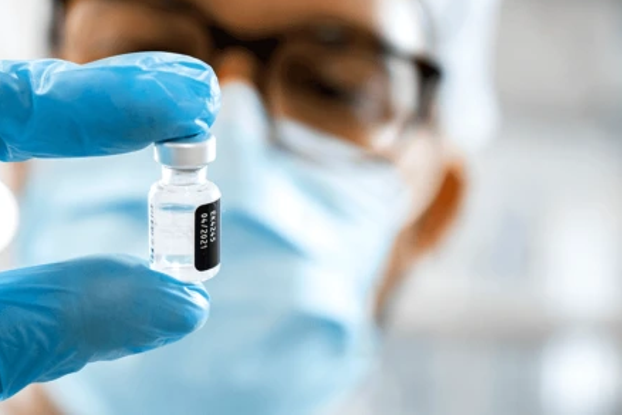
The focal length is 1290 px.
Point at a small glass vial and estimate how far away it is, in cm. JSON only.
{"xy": [185, 211], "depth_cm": 30.6}
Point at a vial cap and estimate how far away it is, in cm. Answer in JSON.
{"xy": [186, 151], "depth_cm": 29.6}
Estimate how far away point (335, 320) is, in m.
0.41
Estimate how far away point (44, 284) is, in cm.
30.3
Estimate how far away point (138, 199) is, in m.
0.41
